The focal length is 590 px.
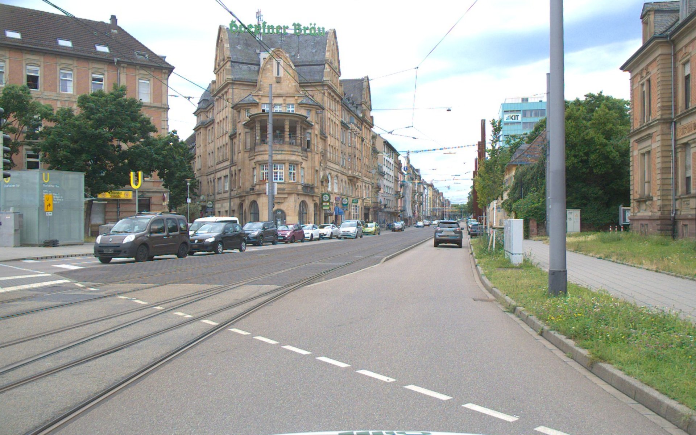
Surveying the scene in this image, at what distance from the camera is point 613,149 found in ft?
146

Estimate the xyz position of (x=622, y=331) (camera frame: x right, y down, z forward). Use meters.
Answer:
(3.16, 1.31, 6.87)

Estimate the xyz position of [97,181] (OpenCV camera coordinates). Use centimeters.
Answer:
(-1996, -238, 4560)

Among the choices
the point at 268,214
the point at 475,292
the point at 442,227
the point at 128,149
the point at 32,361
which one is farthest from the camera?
the point at 268,214

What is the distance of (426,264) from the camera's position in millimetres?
21716

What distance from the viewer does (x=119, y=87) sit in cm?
4626

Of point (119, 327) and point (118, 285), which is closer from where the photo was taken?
point (119, 327)

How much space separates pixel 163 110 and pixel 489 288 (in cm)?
4910

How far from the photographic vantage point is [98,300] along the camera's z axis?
1114 cm

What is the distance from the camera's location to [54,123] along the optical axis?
4573 centimetres

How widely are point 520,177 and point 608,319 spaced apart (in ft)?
164

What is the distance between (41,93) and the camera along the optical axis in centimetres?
5066

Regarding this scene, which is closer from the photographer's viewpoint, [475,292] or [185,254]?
[475,292]

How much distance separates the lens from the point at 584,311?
7.97 metres

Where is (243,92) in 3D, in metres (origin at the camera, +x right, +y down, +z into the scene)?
(-14.41, -15.24, 76.83)

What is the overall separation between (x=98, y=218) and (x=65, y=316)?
48024 mm

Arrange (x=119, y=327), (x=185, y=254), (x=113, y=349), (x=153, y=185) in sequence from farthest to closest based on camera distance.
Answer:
(x=153, y=185) → (x=185, y=254) → (x=119, y=327) → (x=113, y=349)

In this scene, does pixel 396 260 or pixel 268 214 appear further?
pixel 268 214

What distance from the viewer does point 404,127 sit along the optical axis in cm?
2892

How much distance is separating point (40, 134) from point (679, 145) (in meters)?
48.7

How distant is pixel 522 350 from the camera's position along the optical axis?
7.06 metres

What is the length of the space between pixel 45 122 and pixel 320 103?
35.6 m

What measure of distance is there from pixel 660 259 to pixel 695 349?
1320 cm
